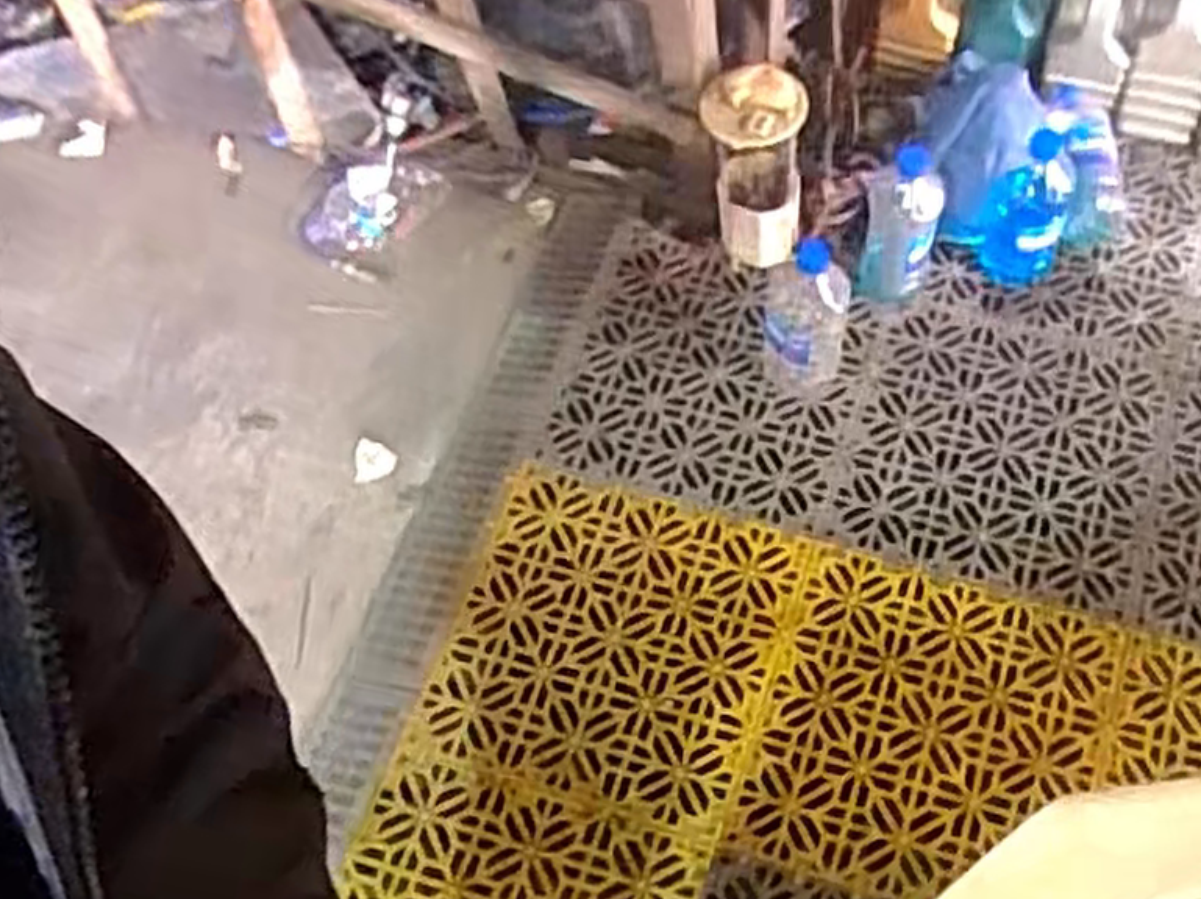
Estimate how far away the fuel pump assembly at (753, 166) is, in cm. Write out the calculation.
Opposite edges: (746, 64), (782, 263)
Real size ≈ 26.7 cm
Apparent size = sqrt((782 - 746)^2 + (263 - 64)^2) = 202 px
Focal length ≈ 1220 px
Depth = focal length * real size / apparent size = 1220 * 26.7 / 202 = 161.3 cm
